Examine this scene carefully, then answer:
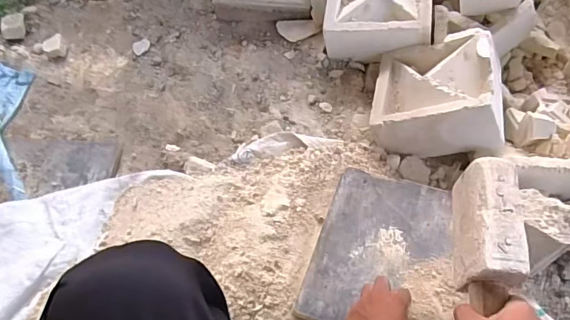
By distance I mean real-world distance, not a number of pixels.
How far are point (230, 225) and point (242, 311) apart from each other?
13.7 centimetres

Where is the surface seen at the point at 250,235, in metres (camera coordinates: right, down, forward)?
(-0.050, 0.112, 0.687)

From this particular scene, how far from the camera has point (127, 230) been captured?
763mm

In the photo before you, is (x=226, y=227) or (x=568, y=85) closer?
(x=226, y=227)

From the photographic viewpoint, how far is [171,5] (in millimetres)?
1067

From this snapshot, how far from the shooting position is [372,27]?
0.829 metres

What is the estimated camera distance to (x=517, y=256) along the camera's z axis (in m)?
0.459

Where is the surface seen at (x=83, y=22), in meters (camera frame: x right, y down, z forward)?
(-0.453, -0.312, 1.080)

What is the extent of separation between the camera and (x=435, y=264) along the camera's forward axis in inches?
25.00

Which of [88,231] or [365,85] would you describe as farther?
[365,85]

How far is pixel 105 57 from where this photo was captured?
1.005 meters

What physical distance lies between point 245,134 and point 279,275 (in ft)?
0.977

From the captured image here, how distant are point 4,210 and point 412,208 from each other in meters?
0.662

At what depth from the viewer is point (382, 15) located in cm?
86.8

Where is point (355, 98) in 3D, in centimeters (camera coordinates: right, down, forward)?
(13.7, -12.0, 87.6)

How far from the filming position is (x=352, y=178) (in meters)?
0.726

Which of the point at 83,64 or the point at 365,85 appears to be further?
the point at 83,64

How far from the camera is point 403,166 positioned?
764 mm

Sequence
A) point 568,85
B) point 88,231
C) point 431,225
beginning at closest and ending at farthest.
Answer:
point 431,225 → point 88,231 → point 568,85

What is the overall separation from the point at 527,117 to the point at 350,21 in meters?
0.359

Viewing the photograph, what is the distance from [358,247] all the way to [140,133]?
1.557ft

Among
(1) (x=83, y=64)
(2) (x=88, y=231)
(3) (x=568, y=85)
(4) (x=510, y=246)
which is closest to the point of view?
(4) (x=510, y=246)

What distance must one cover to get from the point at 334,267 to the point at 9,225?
532 mm
